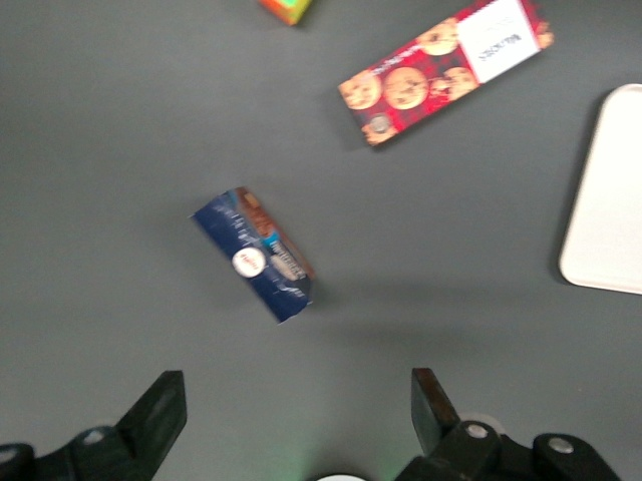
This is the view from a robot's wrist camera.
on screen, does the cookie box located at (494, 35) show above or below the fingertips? above
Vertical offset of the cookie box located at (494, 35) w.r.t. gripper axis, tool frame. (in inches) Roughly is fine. up 9 inches
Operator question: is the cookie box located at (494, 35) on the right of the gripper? yes
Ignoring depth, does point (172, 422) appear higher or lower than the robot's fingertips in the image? lower
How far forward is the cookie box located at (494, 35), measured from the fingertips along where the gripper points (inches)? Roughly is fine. 11 inches
